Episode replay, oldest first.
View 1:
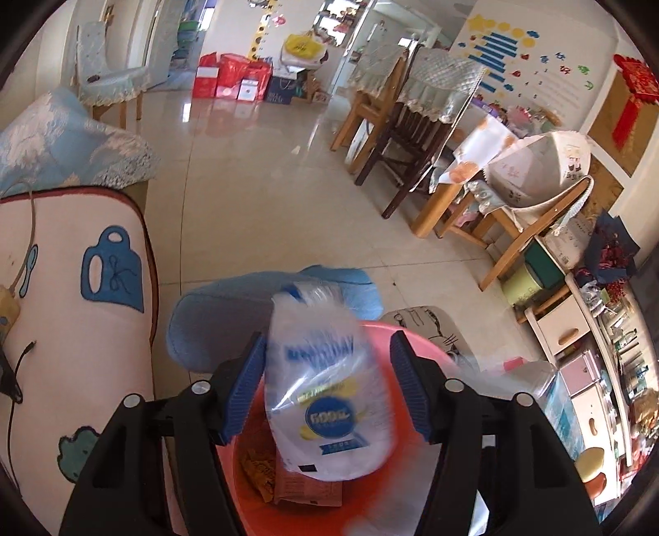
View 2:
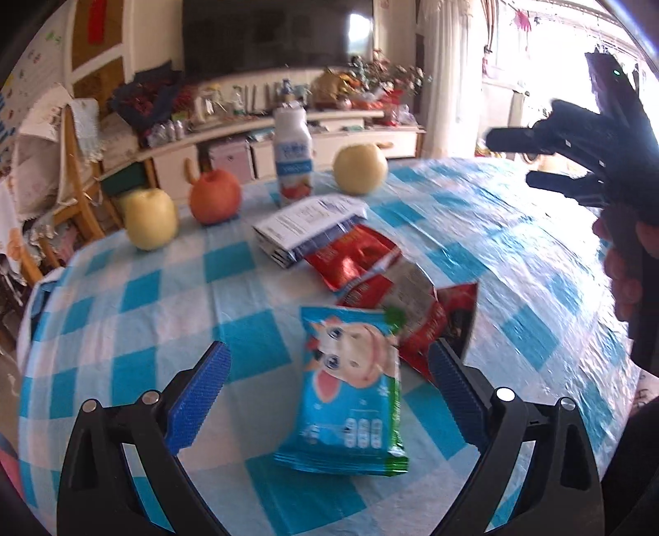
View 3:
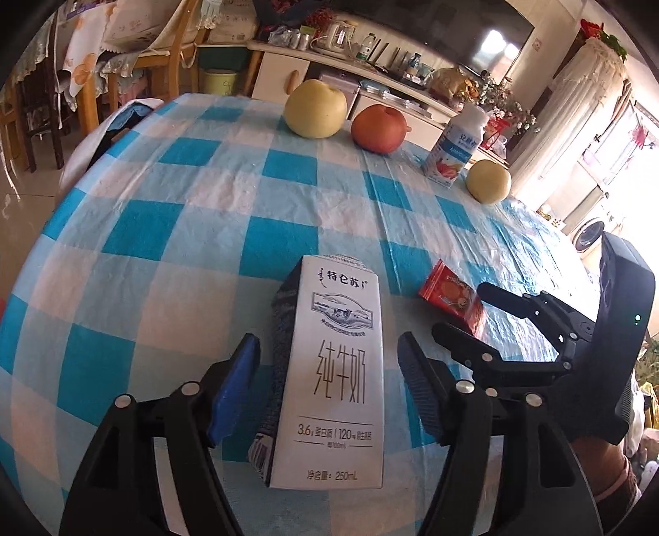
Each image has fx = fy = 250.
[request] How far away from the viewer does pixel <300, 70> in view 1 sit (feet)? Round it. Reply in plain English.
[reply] The photo places pixel <300, 70> in view 1 at a depth of 7 ft.
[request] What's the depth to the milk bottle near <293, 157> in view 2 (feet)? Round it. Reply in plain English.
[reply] The depth of the milk bottle near <293, 157> in view 2 is 1 ft.
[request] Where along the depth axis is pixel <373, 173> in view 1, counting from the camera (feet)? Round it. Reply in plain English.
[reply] The range from the camera to pixel <373, 173> in view 1 is 5 ft.
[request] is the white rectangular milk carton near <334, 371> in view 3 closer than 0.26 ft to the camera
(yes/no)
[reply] No
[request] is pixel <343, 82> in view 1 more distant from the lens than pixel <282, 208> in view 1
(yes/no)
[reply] Yes
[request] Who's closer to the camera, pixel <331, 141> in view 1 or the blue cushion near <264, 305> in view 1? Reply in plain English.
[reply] Weighing pixel <331, 141> in view 1 against the blue cushion near <264, 305> in view 1 for camera distance, the nearer is the blue cushion near <264, 305> in view 1.
